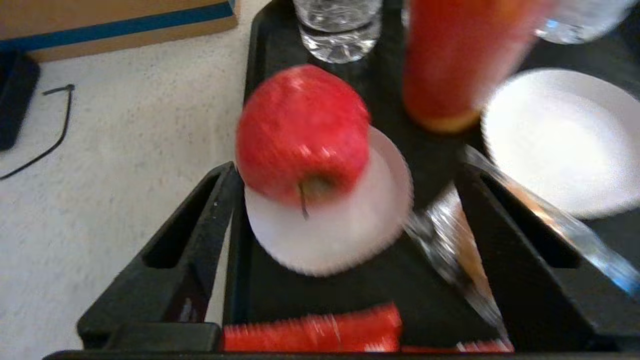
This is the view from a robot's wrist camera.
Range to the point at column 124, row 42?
It's roughly 30.3 centimetres from the lens.

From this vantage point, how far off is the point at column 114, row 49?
It's about 30.8 centimetres away.

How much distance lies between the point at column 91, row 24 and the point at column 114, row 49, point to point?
Best guess: 2.8 centimetres.

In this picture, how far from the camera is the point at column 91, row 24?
Roughly 28.4 centimetres.

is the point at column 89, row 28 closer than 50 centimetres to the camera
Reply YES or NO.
YES

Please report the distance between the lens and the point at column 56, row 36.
About 29.1 centimetres from the camera.

